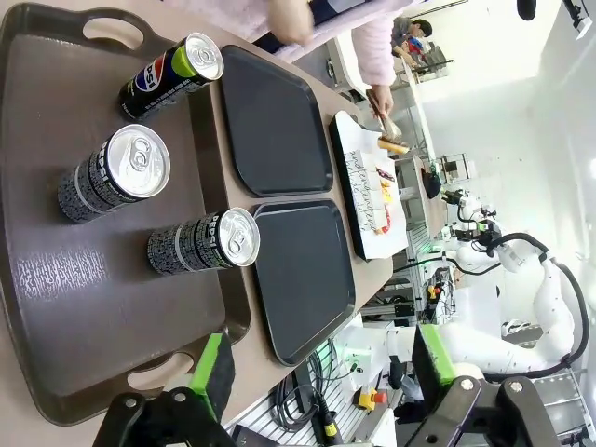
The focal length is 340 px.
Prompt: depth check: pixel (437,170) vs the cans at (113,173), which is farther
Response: Pixel (437,170).

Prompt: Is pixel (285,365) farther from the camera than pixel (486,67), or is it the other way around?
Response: Pixel (486,67).

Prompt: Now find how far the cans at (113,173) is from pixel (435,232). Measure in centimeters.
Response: 258.4 centimetres.

